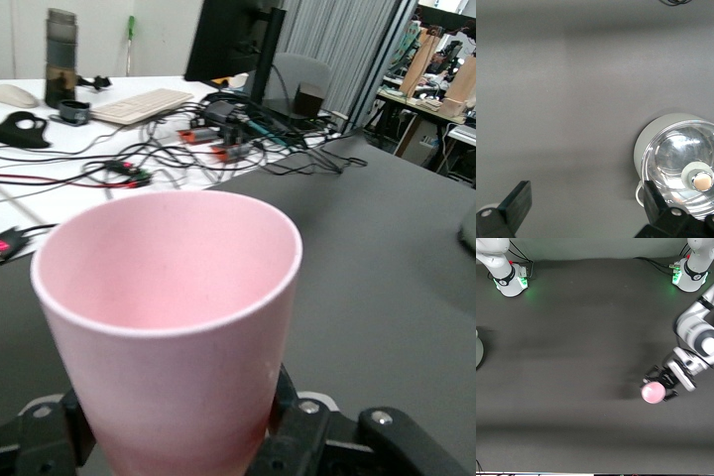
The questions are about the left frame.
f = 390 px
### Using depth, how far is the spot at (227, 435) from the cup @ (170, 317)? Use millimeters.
59

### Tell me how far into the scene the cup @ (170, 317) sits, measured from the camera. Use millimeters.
150

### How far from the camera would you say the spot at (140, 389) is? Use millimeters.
82

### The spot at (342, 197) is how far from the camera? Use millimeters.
911

